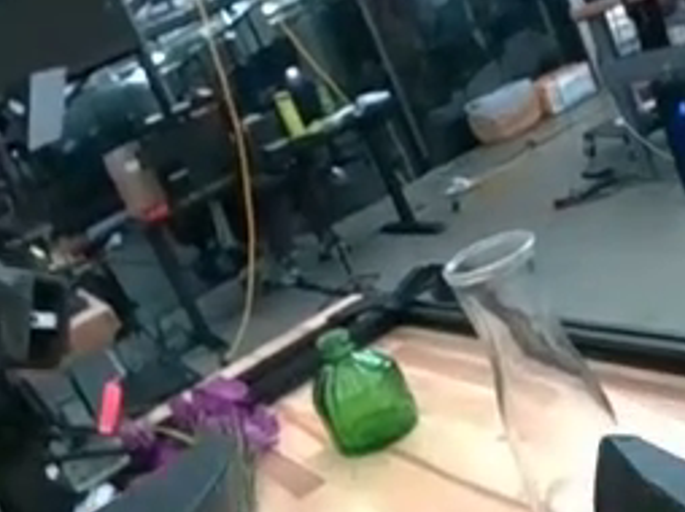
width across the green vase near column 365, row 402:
6.5 cm
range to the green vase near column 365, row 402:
60.6 cm
